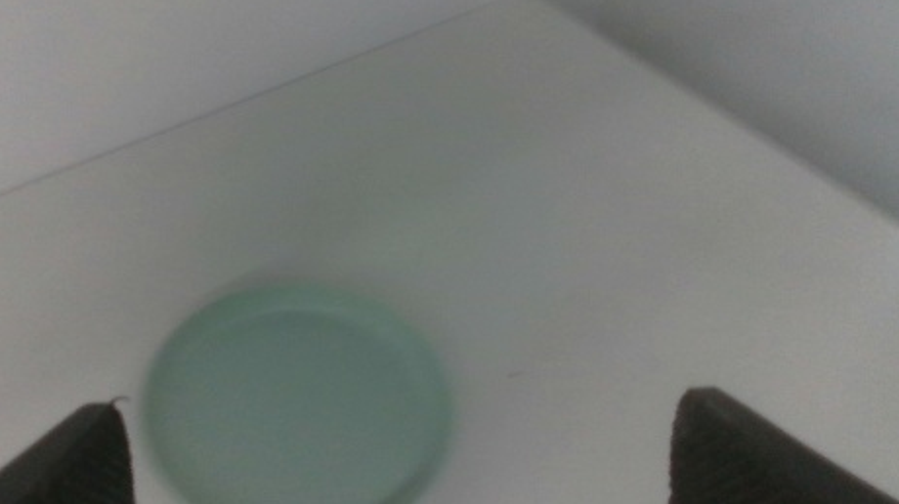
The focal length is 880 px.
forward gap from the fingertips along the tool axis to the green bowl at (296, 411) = 37.6 centimeters
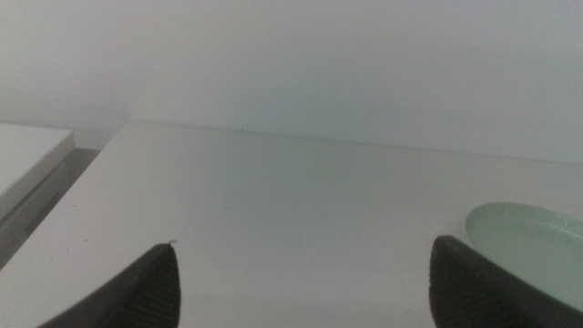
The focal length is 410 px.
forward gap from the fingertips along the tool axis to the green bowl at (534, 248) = 27.7 centimeters
